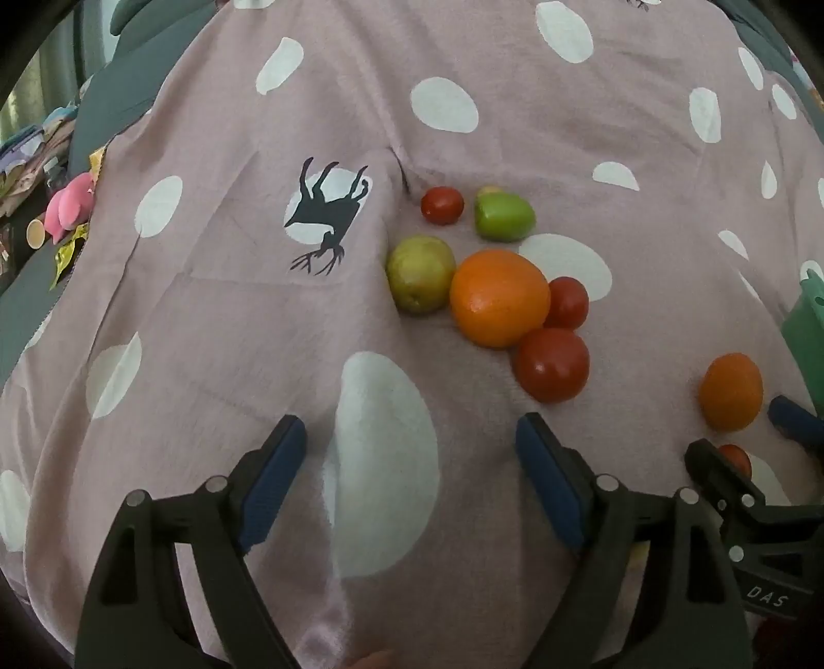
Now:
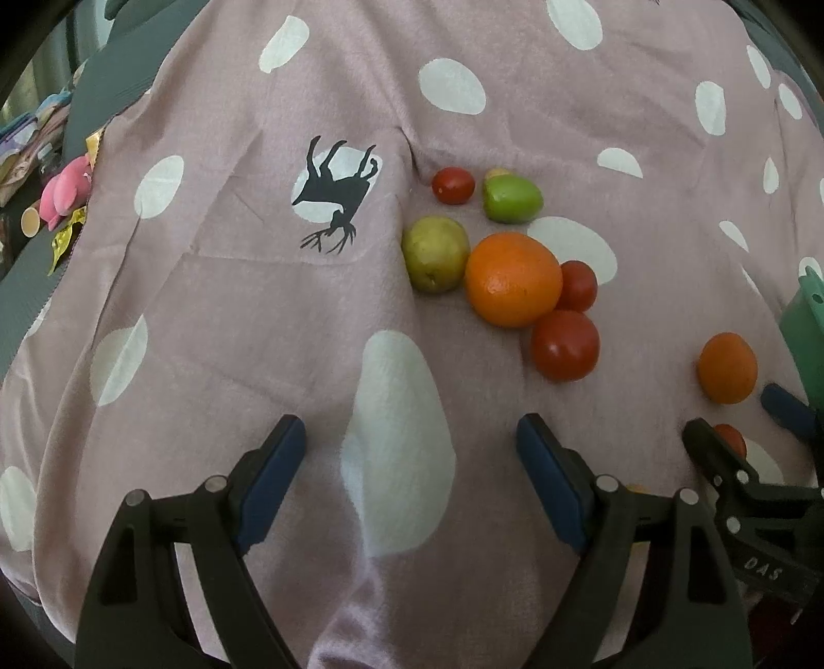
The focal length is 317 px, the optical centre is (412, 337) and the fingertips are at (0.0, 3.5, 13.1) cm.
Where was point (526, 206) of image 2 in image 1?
[517, 223]
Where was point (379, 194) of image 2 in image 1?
[365, 216]
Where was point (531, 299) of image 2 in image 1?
[516, 317]
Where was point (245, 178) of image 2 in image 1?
[239, 200]
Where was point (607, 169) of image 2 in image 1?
[601, 183]
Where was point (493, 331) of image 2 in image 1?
[480, 350]
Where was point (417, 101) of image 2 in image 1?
[407, 121]
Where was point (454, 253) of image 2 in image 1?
[438, 273]
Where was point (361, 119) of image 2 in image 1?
[352, 140]
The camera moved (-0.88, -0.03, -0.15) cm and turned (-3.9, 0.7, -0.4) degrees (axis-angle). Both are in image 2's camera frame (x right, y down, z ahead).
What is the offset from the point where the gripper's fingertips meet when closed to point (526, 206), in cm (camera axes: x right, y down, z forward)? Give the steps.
Same point in image 1: (517, 223)
Lens distortion: too large to triangulate
Depth by eye ~ 17.9 cm
Right of the camera ~ 7.2 cm
Down from the camera ~ -8.3 cm
Offset = (right, down, depth) - fingertips = (7.2, -8.3, 17.9) - (0.0, 3.5, 13.1) = (7.2, -11.8, 4.8) cm
Would the fingertips close on that exact spot? no
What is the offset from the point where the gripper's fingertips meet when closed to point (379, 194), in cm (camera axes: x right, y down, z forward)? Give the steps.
Same point in image 1: (365, 216)
Lens distortion: small
Corrected for the turn = (365, 216) rotated by (3.9, -0.7, 0.4) degrees = (361, 190)
Shift in x = 361 - 379 = -18 px
Pixels from centre = 361 - 412 = -51 px
Depth = (focal length * move right - pixels from centre * move ahead) / shift = (317 * (-0.88) - (-51) * (-0.15)) / (-18) = (-278.96 - 7.65) / (-18) = -286.61 / (-18) = 15.9 cm
Right of the camera ~ -1.8 cm
Down from the camera ~ -7.8 cm
Offset = (right, down, depth) - fingertips = (-1.8, -7.8, 15.9) - (0.0, 3.5, 13.1) = (-1.8, -11.3, 2.8) cm
Would the fingertips close on that exact spot? no
